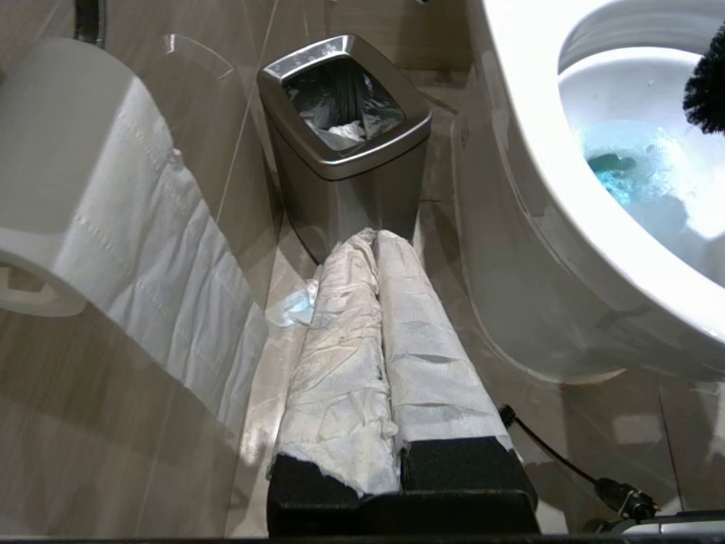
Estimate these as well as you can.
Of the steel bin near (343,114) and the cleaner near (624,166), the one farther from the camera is the steel bin.
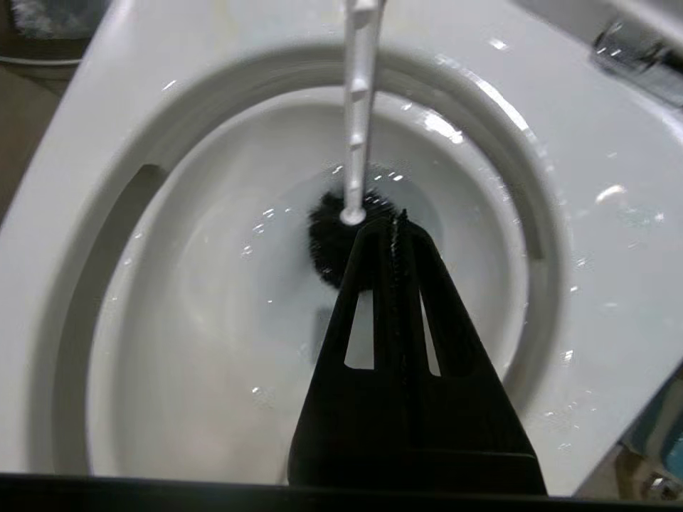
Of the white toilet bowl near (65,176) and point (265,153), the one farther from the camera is point (265,153).
